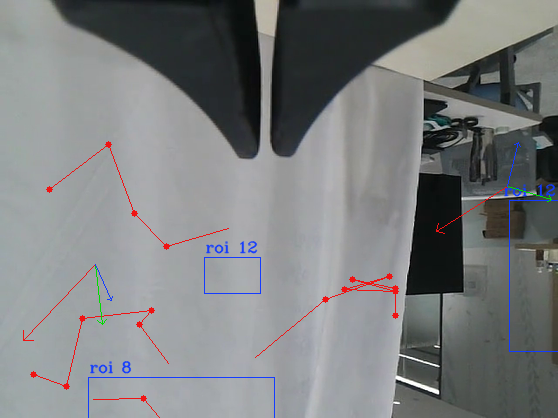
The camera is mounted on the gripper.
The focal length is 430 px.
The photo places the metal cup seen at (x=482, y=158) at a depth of 145.2 cm.
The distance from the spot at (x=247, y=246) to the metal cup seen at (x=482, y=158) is 100.8 cm.
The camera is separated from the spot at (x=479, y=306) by 510.1 cm.
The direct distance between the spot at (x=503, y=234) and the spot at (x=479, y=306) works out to 88.4 cm.
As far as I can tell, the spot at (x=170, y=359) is 74.8 cm from the camera.
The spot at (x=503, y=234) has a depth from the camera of 492.1 cm.
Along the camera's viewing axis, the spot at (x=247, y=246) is 82.5 cm out.
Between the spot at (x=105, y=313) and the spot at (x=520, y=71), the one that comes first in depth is the spot at (x=105, y=313).
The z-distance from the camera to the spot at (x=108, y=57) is 73.1 cm.
